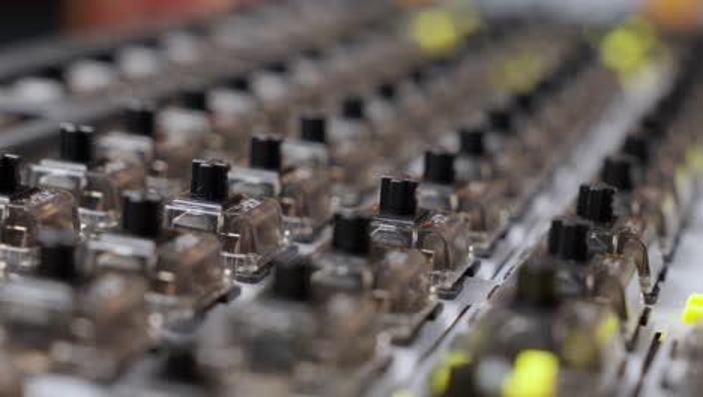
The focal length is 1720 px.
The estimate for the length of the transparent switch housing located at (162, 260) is 0.6 in.
